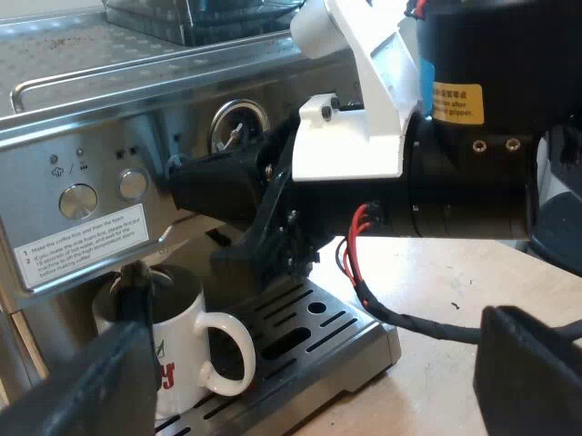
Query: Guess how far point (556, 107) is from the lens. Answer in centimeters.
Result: From the lens, point (556, 107) is about 20.3 cm away.
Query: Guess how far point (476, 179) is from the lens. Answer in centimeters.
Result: From the lens, point (476, 179) is about 22.6 cm away.
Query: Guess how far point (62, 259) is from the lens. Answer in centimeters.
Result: From the lens, point (62, 259) is about 28.9 cm away.
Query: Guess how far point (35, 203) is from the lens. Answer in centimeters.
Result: From the lens, point (35, 203) is about 26.8 cm away.
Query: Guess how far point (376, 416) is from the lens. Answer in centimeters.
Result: From the lens, point (376, 416) is about 50.5 cm away.
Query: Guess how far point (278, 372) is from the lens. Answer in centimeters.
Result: From the lens, point (278, 372) is about 47.5 cm away.
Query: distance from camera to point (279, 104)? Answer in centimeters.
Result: Point (279, 104) appears at a camera distance of 35.1 cm.
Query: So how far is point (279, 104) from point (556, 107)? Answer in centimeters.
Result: Straight-line distance, point (279, 104) to point (556, 107): 18.6 cm.
